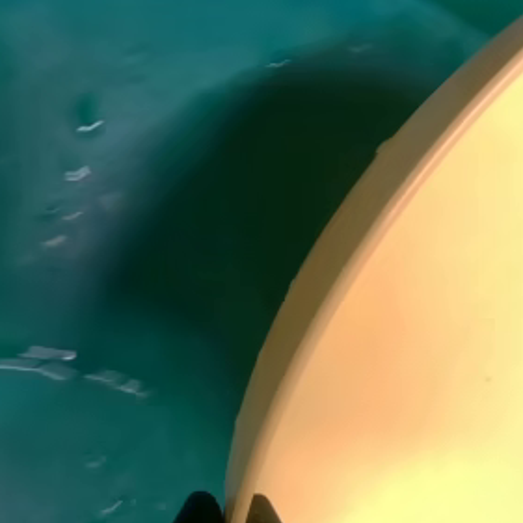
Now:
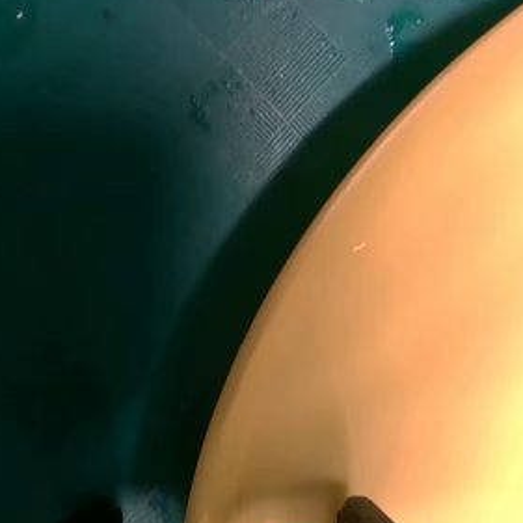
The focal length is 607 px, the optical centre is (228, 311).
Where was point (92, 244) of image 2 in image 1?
[308, 100]
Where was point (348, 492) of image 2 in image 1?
moved
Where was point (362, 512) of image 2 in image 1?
on the gripper
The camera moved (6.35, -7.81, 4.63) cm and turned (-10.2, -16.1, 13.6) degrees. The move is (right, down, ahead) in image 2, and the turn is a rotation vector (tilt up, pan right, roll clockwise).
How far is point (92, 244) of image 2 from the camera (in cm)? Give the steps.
In image 1: (308, 100)
Lens distortion: small
With the camera's turn undone = (308, 100) rotated by (10.2, 16.1, -13.6) degrees = (431, -89)
Shift in x = 431 - 92 = 339 px
Pixels from centre = 431 - 228 = 203 px
Depth = (focal length * move right - pixels from centre * move ahead) / shift = (607 * 6.35 - 203 * 4.63) / 339 = (3854.45 - 939.89) / 339 = 2914.56 / 339 = 8.6 cm
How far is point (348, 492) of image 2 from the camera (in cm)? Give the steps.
In image 1: it moved, so can't triangulate
Depth by eye ~ 9.2 cm
